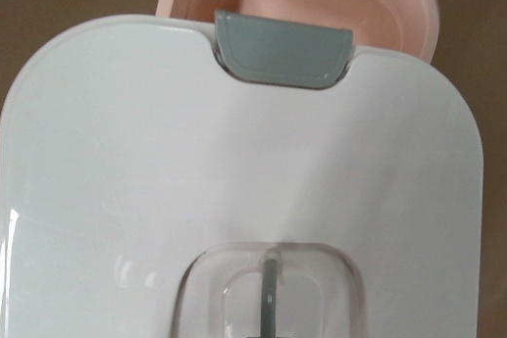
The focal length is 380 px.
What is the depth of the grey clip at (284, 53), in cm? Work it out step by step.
Physical size ~ 5.9 cm
Opposite edges: (217, 43), (346, 63)
Size in the image = sqrt((346 - 217)**2 + (63 - 43)**2) = 131 px
Depth = focal length * physical size / size in the image = 380 * 5.9 / 131 = 17.1 cm
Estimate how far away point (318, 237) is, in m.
0.191
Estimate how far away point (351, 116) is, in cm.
18.6
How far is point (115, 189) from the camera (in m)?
0.171
